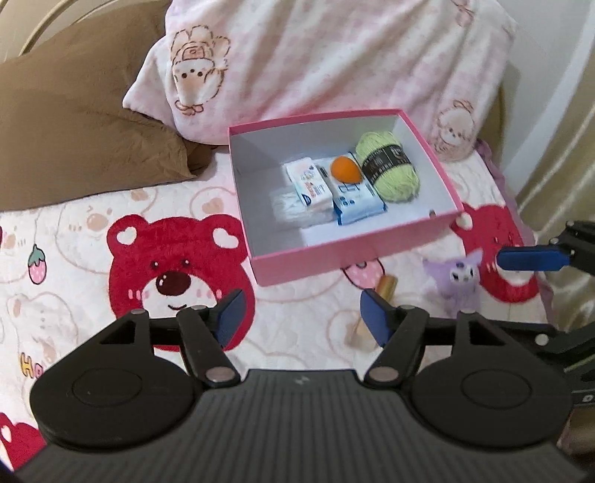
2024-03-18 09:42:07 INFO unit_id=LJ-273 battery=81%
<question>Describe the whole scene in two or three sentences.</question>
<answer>A bed is covered with a pale spread printed with red bear faces, and a brown pillow and a pink-and-white blanket lie toward the back. An open pink box with a few small items rests in the middle, and a small purple toy lies near it. Black gripper parts with blue tips reach in from the bottom and right edges.</answer>
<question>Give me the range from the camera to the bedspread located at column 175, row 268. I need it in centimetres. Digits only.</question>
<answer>37.7</answer>
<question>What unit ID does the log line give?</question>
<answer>The unit ID is LJ-273.</answer>
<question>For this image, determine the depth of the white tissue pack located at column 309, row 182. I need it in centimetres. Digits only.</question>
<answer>39.8</answer>
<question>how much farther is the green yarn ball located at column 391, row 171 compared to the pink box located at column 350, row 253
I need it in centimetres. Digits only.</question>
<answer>5.6</answer>
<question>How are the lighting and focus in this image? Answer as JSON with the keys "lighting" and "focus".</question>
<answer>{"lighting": "bright and fairly even", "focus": "mostly clear, with slight softness in fine detail"}</answer>
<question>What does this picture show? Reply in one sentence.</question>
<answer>An open pink box holding a ball of green yarn, a small orange ball-like item and some small packets sits on a bed with a bear-patterned cover, with black gripper parts in the foreground.</answer>
